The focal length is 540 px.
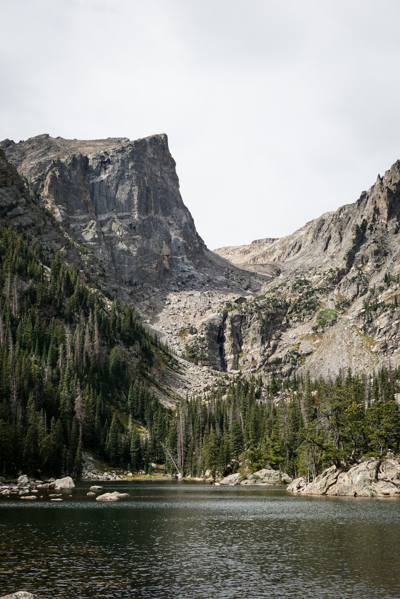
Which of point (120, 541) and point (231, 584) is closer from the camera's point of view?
point (231, 584)

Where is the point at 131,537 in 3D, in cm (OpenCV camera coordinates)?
(-655, 2279, 5153)

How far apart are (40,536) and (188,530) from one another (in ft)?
51.0

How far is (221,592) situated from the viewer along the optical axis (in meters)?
32.5

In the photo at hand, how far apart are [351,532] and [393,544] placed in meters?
7.23

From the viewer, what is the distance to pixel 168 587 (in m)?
33.2

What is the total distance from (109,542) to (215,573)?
14.6 meters

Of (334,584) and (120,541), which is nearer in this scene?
(334,584)

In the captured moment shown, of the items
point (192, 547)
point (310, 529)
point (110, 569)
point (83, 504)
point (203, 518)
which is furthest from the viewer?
point (83, 504)

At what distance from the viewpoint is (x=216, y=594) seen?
105 feet

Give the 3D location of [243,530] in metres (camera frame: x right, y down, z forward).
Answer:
(4.60, 24.27, 56.69)

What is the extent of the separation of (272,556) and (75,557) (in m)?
15.3

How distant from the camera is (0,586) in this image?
105 ft

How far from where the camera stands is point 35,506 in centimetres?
7619

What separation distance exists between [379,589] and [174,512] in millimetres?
45230

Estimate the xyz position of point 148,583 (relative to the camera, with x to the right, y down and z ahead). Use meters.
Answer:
(-3.24, 17.94, 34.00)

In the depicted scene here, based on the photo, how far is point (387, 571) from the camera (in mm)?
36594

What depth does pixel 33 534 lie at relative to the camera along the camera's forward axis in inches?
2010

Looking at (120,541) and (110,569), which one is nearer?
(110,569)

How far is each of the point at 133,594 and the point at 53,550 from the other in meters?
15.1

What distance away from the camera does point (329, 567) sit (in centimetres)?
3825

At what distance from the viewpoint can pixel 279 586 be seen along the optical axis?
33.7m

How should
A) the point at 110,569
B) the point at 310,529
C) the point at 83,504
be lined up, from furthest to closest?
the point at 83,504 > the point at 310,529 > the point at 110,569
